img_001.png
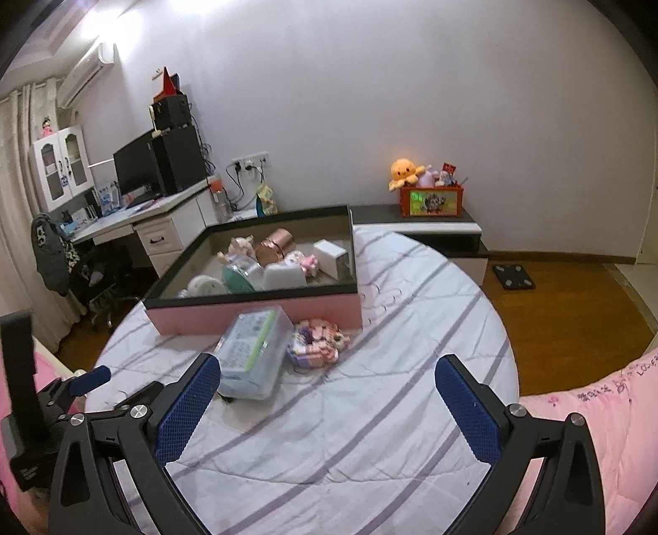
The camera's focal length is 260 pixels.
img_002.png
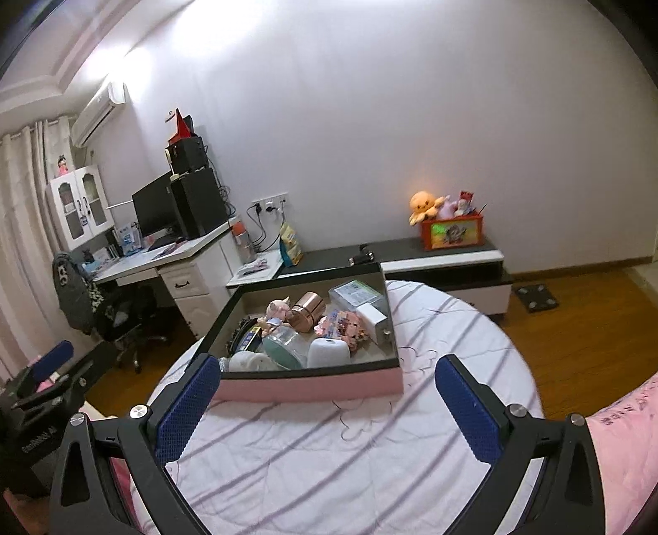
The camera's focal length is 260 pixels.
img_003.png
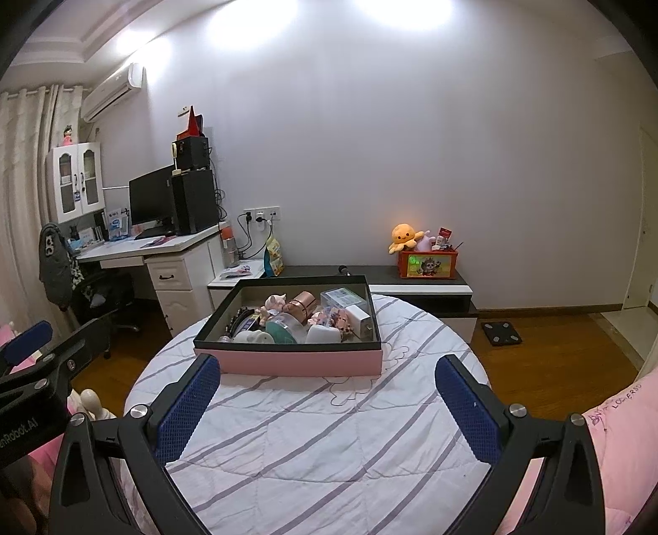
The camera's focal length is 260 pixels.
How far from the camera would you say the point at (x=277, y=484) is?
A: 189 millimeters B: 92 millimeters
A
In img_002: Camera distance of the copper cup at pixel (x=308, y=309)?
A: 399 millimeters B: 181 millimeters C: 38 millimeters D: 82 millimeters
A
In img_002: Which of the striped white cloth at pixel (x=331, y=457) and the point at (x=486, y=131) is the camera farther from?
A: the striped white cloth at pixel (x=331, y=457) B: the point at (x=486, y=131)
B
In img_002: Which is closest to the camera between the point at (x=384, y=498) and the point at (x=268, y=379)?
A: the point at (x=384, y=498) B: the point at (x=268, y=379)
A
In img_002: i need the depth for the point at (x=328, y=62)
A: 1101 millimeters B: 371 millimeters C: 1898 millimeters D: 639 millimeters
A
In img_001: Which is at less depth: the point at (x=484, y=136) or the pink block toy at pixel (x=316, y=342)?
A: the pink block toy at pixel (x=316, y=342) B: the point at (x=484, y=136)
A
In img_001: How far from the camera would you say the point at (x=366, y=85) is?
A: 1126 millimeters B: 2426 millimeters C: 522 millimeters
A
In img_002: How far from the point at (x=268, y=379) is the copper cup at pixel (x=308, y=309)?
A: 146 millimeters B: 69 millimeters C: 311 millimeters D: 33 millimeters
A
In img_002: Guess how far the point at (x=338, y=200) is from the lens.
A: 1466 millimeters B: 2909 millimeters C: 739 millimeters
A
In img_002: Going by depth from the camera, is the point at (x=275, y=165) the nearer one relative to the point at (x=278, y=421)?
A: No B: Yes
A
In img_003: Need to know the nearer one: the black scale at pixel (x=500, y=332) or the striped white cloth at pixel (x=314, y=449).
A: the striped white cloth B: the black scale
A
